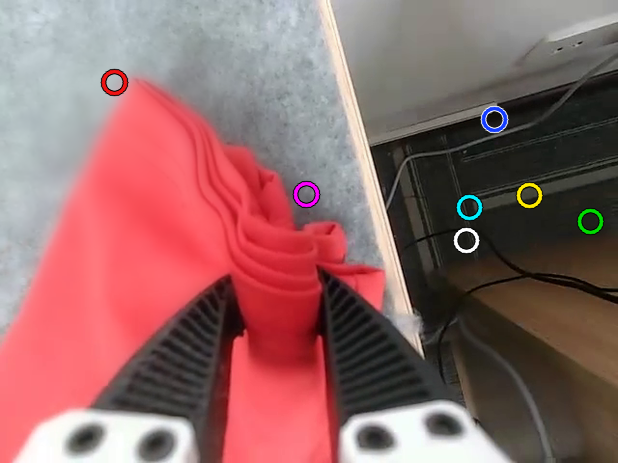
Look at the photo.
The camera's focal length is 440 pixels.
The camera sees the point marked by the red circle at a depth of 18 cm.
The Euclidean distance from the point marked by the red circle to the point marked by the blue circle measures 100 cm.
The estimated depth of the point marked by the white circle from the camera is 104 cm.
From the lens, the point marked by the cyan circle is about 104 cm away.
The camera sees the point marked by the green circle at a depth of 99 cm.
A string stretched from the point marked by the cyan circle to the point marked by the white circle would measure 8 cm.
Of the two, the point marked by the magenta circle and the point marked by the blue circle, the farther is the point marked by the blue circle.
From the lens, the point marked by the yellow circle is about 102 cm away.
